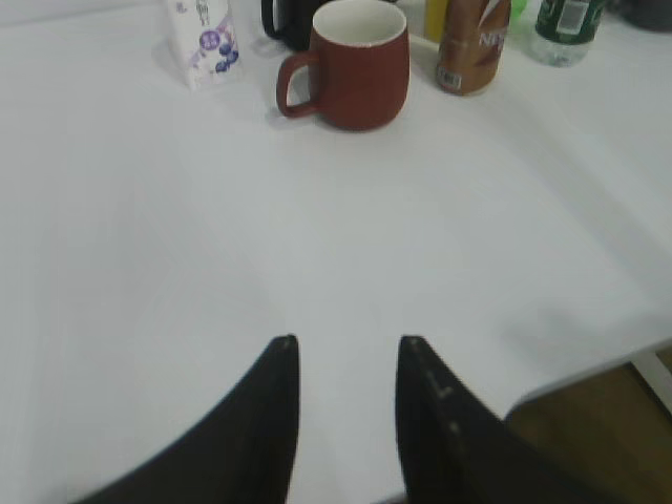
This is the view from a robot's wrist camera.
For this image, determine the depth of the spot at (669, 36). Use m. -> 0.556 meters
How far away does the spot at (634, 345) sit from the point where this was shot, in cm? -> 31.8 centimeters
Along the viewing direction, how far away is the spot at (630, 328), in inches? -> 12.8 inches
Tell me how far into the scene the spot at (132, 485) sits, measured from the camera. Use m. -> 0.064 meters
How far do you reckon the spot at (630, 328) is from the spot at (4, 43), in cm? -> 64.0 centimeters
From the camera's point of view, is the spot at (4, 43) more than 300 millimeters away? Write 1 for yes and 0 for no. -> 1
